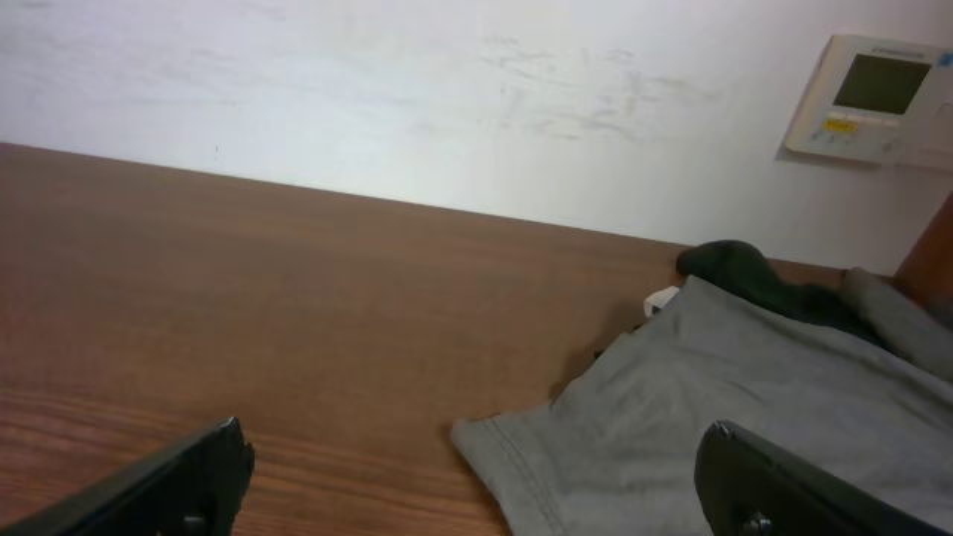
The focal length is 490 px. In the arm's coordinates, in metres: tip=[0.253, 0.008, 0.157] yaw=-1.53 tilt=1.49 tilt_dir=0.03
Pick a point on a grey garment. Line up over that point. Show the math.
Grey garment: at (584, 460)
Spot straight below the gripper: below the image
Gap right in the image ≈ 0.087 m
Gap up in the image ≈ 0.130 m
Image right, in the arm's axes = (cos(yaw), sin(yaw)) = (cos(-1.53), sin(-1.53)) = (0.041, -0.999)
Image up, in the arm's axes = (-sin(yaw), cos(yaw)) = (0.999, 0.041)
Move = gap right × image right + gap up × image up = 0.087 × (0.041, -0.999) + 0.130 × (0.999, 0.041) = (0.133, -0.082) m
Target = tip + move = (0.253, 0.008) + (0.133, -0.082) = (0.386, -0.074) m
Length of the move = √(0.133² + (-0.082)²) = 0.156 m
Lined up before the move (within 0.02 m)? 0.156 ≥ 0.02, so no
